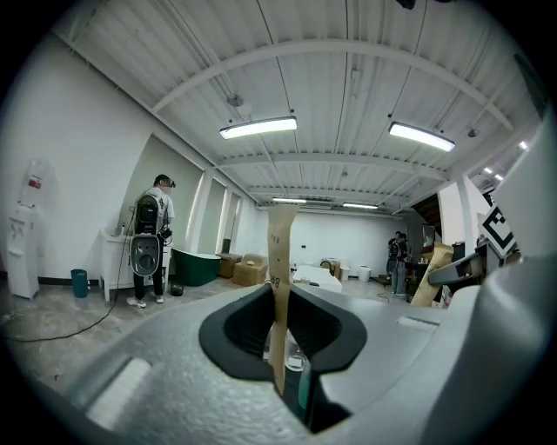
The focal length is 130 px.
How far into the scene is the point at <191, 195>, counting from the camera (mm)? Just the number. 2822
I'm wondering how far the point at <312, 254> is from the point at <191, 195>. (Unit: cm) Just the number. 442.4
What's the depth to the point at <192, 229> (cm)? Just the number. 281.7
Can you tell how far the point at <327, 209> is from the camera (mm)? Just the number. 4805
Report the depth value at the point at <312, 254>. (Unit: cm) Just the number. 484.9
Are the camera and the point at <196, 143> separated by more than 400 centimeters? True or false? false
